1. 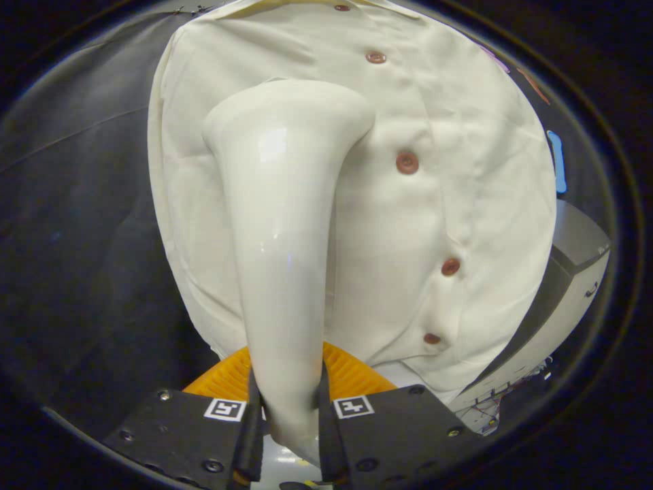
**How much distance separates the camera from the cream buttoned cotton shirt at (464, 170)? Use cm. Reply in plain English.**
It's roughly 13.4 centimeters from the lens.

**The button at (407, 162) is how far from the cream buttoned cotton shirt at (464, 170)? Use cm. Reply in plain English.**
I get 4.9 centimeters.

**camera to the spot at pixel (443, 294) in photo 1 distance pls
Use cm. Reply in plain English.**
Looks like 16.8 centimeters.

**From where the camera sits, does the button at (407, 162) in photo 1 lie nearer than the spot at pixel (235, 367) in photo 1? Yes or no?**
No

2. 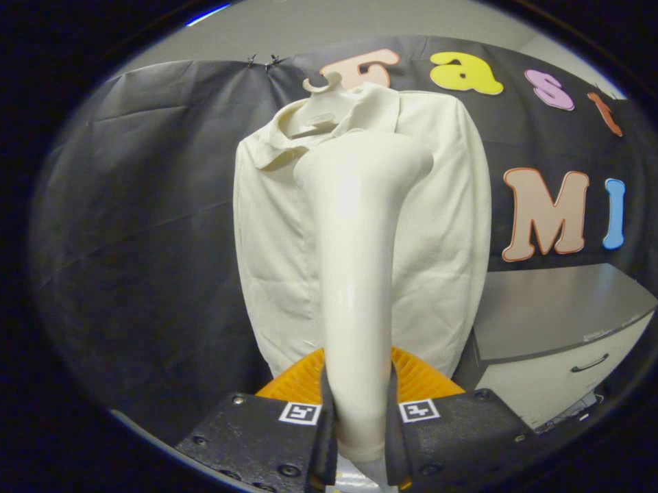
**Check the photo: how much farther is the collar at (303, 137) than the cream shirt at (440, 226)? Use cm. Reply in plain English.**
That's about 5.4 centimeters.

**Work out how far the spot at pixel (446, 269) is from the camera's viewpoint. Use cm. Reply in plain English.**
Close to 21.4 centimeters.

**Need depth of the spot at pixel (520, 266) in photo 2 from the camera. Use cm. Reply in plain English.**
47.6 centimeters, roughly.

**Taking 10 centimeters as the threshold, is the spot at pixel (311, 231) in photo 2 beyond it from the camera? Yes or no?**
Yes

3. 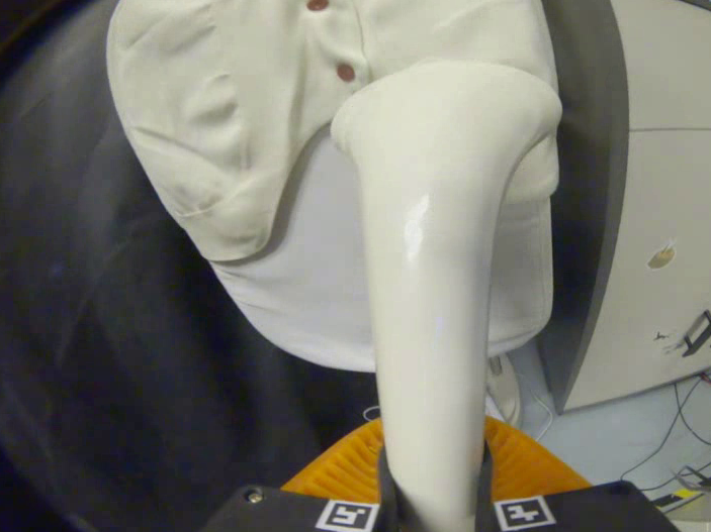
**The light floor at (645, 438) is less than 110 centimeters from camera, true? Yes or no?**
Yes

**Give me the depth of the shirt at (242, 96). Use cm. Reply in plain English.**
Approximately 18.3 centimeters.

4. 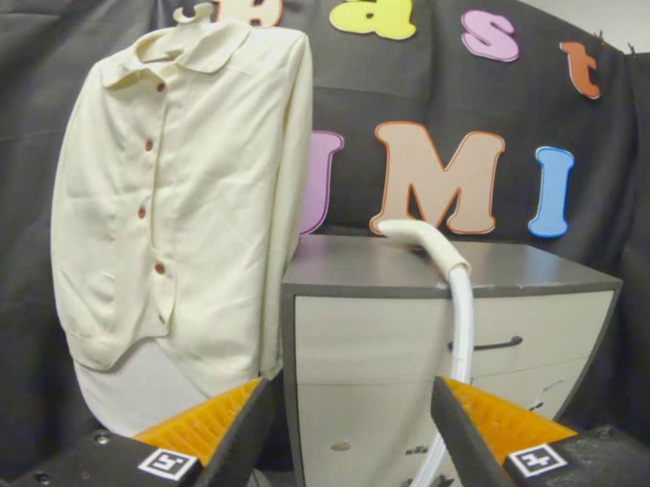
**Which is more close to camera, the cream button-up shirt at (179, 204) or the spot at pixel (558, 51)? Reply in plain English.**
The cream button-up shirt at (179, 204) is in front.

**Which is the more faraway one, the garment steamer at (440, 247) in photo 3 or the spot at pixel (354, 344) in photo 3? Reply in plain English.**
The spot at pixel (354, 344) in photo 3 sits farther back.

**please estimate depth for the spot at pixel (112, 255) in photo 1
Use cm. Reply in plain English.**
Maybe 21.8 centimeters.

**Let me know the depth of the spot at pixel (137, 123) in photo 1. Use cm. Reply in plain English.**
The camera is 20.9 centimeters from the spot at pixel (137, 123) in photo 1.

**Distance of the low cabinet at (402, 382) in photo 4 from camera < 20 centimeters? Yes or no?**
No

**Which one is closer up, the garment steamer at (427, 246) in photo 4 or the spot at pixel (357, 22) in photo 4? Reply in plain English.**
Should be the garment steamer at (427, 246) in photo 4.

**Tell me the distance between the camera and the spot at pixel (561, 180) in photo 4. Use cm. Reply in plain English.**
77.1 centimeters.

